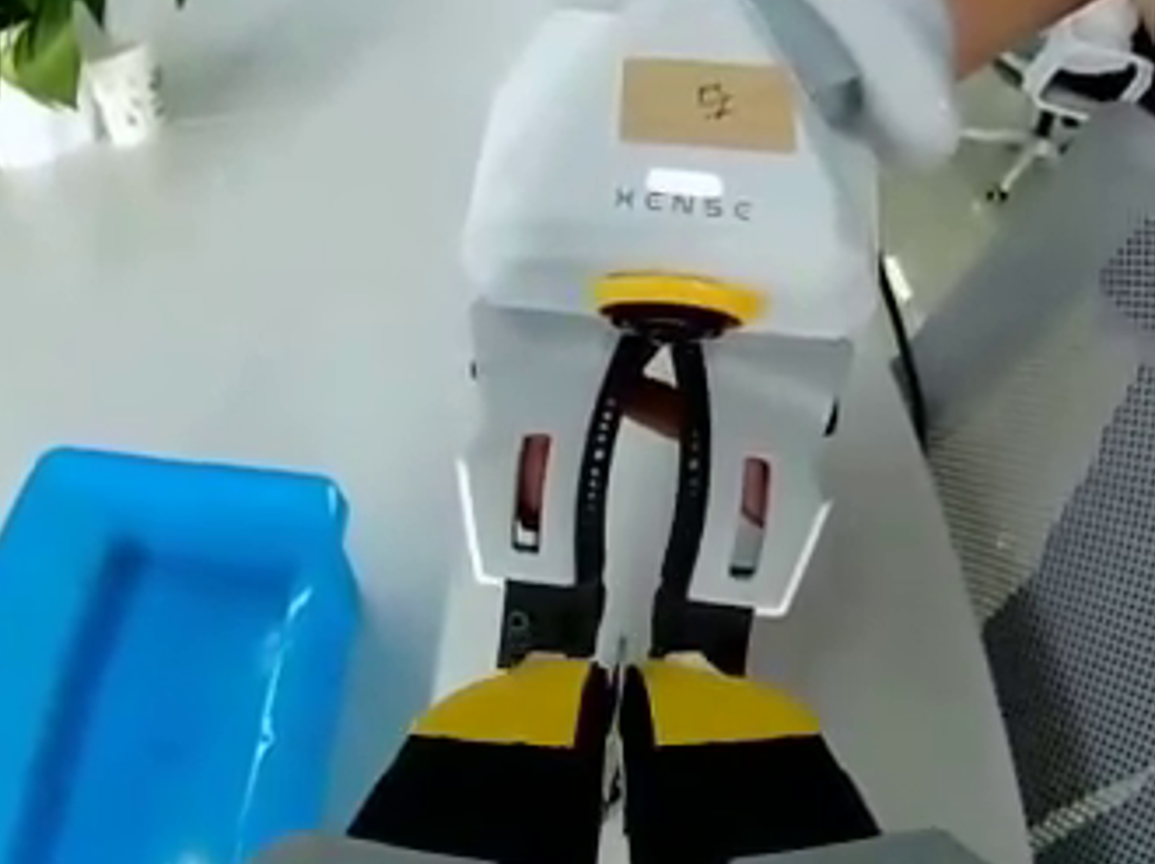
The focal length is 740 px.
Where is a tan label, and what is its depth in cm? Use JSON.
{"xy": [677, 99], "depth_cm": 10.1}
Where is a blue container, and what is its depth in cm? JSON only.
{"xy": [141, 690], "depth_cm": 18.8}
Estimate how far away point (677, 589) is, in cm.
15.6
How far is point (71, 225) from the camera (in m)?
0.403
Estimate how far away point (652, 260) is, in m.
0.102
